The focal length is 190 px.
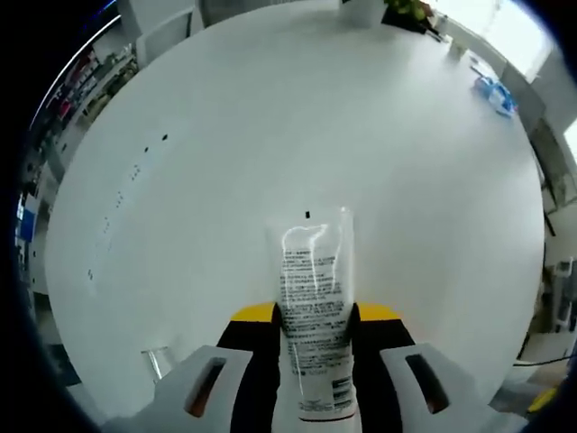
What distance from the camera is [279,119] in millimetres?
174

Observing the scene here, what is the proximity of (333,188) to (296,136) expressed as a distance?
63 mm

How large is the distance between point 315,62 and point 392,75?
4.78 inches

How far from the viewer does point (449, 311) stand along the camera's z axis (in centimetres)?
12.4

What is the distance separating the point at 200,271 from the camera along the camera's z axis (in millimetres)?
134

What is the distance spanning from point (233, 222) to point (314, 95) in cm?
16.7

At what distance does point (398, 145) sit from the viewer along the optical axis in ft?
0.550

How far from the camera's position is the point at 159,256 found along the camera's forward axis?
0.136 m

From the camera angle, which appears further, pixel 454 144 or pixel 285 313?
pixel 454 144

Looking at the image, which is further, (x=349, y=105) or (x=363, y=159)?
(x=349, y=105)

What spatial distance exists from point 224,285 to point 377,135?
0.195 m

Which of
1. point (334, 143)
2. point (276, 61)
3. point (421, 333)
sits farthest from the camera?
point (276, 61)

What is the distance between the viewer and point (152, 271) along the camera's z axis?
0.132 metres

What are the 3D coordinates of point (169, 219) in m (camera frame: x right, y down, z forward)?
(-0.129, -0.003, 0.146)

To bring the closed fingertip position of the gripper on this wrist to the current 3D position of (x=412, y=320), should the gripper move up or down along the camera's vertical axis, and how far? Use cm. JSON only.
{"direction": "down", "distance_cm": 3.0}

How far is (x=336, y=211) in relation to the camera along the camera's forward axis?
0.484 ft

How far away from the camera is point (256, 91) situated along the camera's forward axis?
0.622ft

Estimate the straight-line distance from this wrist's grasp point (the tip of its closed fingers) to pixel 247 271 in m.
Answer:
0.046

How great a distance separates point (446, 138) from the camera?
6.91 inches

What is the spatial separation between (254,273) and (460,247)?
7.38 inches

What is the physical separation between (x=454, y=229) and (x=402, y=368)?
156 millimetres

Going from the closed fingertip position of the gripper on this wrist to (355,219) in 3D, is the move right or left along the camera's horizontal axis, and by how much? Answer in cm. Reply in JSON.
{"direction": "right", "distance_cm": 4.0}

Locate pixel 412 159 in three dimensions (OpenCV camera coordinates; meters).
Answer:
(0.105, -0.064, 0.164)

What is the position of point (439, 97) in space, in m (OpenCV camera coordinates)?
(0.212, -0.200, 0.202)

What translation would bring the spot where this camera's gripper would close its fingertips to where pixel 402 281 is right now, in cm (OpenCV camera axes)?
(7.8, -0.4, 0.9)

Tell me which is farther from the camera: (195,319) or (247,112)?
(247,112)

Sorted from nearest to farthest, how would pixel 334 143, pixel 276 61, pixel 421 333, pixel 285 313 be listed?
1. pixel 285 313
2. pixel 421 333
3. pixel 334 143
4. pixel 276 61
